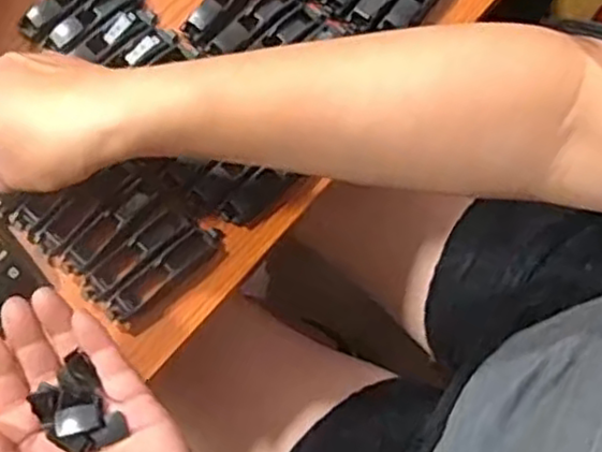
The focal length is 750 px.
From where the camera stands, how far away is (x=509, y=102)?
1.026 feet

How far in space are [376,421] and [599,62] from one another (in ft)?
1.06

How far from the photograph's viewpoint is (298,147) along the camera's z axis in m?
0.33

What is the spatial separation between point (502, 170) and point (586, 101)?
0.04 meters

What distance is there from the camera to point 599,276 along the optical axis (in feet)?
1.76

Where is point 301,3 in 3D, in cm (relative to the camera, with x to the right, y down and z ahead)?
(-0.2, -13.9, 46.7)

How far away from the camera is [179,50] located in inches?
17.62

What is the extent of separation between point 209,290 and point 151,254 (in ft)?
0.13

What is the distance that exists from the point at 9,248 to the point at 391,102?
0.731ft

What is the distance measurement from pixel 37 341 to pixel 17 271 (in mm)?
69

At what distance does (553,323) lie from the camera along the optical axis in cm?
48.2

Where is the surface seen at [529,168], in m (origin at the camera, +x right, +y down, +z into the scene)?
(0.094, -0.025, 0.327)

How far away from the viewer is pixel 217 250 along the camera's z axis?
426 mm

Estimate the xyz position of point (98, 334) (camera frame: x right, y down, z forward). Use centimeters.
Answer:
(-9.7, 5.1, 34.7)

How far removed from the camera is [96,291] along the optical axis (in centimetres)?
40.4

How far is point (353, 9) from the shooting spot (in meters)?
0.46

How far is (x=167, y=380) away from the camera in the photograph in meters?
0.53
